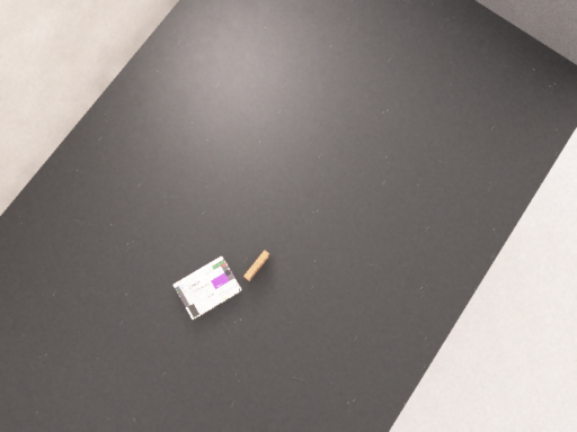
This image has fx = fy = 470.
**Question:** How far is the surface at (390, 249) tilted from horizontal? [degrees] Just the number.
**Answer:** 0

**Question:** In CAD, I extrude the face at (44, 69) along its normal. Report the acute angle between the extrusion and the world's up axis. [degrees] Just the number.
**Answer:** 90

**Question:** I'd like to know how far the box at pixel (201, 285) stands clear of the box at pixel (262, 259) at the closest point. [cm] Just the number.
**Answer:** 1.7

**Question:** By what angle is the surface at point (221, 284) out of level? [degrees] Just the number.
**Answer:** 0

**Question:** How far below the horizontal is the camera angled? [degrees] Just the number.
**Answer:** 80

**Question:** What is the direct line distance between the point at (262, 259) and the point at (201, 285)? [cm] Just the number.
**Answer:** 12.0

